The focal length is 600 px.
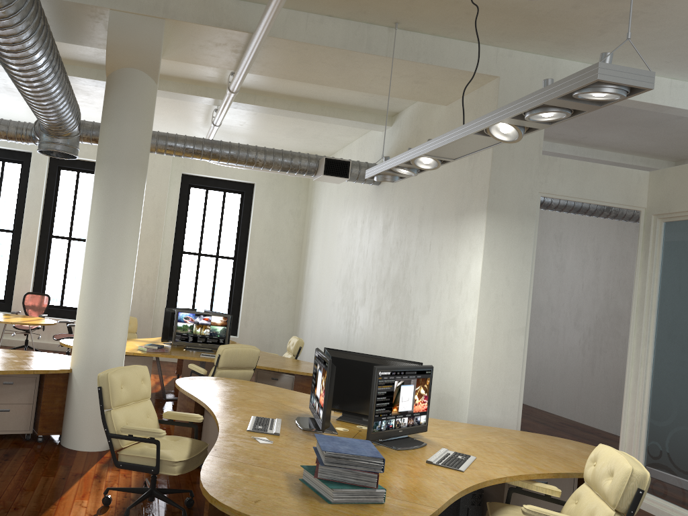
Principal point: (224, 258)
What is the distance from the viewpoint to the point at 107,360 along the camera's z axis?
5721mm

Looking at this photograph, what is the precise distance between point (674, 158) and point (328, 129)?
17.3 feet

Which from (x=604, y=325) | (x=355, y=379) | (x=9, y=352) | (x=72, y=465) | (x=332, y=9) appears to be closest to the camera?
(x=355, y=379)

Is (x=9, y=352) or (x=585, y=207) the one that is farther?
(x=585, y=207)

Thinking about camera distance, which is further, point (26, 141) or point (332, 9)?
point (26, 141)

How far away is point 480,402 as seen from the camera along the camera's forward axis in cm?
592

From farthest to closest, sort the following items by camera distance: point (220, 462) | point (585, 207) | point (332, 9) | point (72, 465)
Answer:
1. point (585, 207)
2. point (332, 9)
3. point (72, 465)
4. point (220, 462)

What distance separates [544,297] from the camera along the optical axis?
39.3 ft

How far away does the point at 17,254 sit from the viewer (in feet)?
40.0

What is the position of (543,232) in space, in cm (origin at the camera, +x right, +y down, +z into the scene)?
(654, -52, 1222)

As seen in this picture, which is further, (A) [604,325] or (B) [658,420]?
(A) [604,325]

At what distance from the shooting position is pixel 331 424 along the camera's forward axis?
4.58 m

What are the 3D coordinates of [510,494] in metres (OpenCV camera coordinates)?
(1.88, 1.55, 3.91)

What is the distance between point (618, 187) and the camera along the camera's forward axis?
620 centimetres

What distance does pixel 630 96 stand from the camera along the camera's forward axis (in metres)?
2.96

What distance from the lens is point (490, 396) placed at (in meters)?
5.94

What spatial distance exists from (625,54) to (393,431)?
4.58 meters

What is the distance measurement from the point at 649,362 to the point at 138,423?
521cm

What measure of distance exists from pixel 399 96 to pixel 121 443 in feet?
16.6

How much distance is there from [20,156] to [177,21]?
7624 mm

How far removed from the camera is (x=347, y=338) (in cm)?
944

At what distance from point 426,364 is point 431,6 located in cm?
381

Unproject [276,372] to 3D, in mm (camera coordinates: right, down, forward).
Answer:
(683, 1518, 7896)
